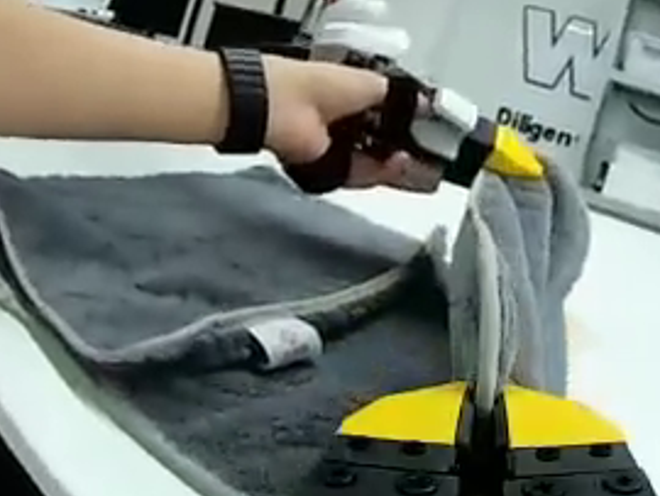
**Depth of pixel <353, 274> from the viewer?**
36.1 cm

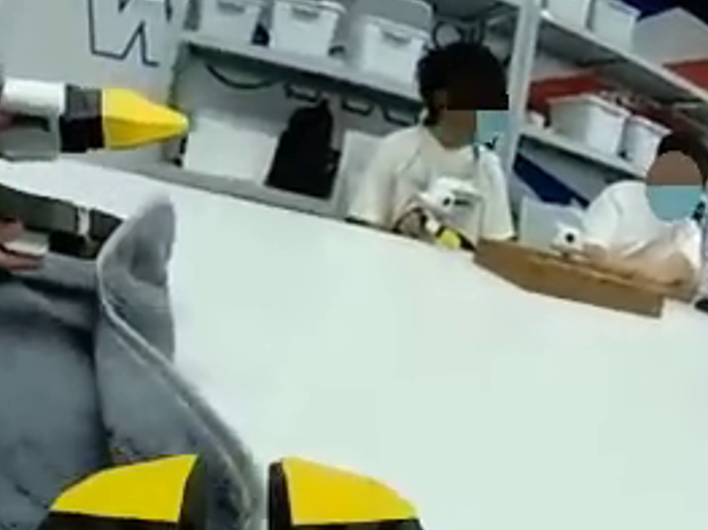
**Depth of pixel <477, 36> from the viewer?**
293.3 cm

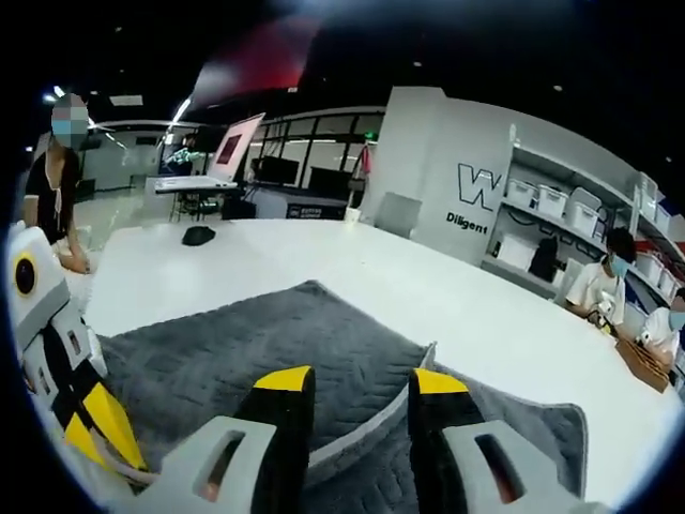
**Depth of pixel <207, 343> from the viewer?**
18.4 cm

